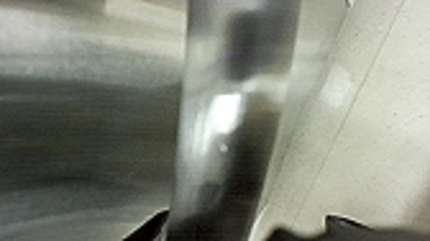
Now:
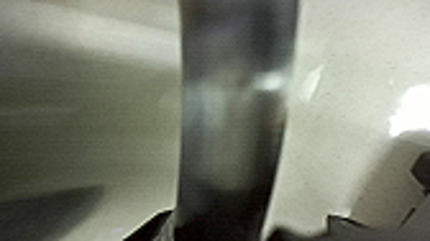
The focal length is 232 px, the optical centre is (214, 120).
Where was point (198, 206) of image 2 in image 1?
moved
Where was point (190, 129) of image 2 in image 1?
moved
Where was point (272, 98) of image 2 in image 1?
moved
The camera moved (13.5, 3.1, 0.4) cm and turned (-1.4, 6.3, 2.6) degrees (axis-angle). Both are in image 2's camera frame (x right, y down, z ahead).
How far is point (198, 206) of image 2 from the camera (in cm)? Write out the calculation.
Same point in image 1: it moved, so can't triangulate
Depth by eye ≈ 9.8 cm
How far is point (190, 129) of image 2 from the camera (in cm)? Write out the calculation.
Same point in image 1: it moved, so can't triangulate
Depth by eye ≈ 9.3 cm
